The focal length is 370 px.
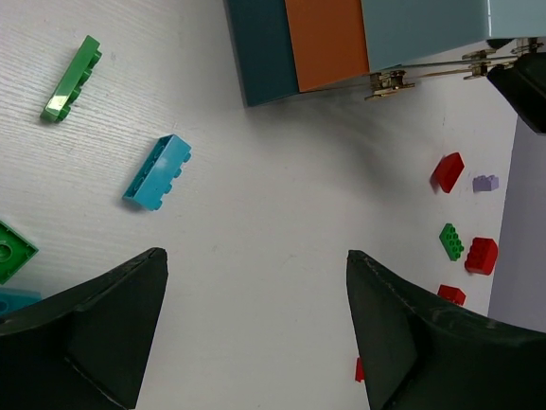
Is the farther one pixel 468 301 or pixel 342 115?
pixel 468 301

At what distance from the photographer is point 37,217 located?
27.7 centimetres

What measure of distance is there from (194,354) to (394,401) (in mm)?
305

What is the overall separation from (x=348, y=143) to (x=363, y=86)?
8.0 centimetres

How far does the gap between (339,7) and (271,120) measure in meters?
0.16

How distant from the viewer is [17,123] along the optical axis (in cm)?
26.7

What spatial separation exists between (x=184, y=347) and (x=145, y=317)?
254 mm

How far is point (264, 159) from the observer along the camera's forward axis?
1.312ft

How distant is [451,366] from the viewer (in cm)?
6.3

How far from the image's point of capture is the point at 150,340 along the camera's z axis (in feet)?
0.41

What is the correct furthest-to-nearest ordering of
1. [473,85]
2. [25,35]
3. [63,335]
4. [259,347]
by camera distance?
[473,85] → [259,347] → [25,35] → [63,335]

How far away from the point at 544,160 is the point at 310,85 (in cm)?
72.6

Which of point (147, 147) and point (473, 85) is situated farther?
point (473, 85)

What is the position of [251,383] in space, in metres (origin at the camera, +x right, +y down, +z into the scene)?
(-0.024, 0.196, 0.402)

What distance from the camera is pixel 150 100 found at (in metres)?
0.33

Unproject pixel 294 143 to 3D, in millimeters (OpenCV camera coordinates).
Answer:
(25, -69, 424)

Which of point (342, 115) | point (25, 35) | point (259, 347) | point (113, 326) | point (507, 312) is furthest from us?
point (507, 312)

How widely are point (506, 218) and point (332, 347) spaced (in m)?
0.57

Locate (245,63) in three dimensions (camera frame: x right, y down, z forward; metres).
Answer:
(-0.027, -0.137, 0.363)

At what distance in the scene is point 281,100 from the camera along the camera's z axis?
0.41 metres

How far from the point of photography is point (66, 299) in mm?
90

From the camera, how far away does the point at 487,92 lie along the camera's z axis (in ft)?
2.29

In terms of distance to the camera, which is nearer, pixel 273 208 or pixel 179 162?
pixel 179 162
